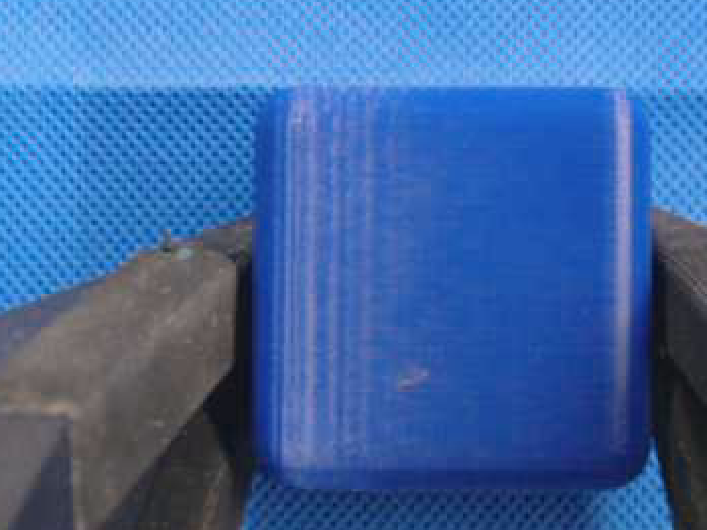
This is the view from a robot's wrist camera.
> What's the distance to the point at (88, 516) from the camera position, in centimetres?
10.3 centimetres
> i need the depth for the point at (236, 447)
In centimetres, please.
14.7 centimetres
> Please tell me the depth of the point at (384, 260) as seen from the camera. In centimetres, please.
13.0 centimetres
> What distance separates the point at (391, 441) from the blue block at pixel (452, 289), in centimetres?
1.6 centimetres
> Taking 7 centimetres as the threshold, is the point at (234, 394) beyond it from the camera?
yes
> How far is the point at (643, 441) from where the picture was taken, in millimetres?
130 millimetres
